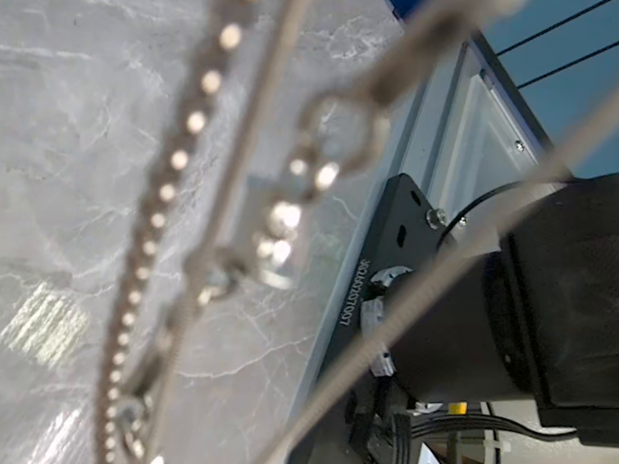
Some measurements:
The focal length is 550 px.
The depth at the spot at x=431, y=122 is 440 millimeters.
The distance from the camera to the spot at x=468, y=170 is 456 millimeters.
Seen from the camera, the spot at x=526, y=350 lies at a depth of 250 millimeters.
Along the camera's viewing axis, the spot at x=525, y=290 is 247 millimeters out.
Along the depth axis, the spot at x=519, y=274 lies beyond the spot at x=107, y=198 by 52 millimeters.
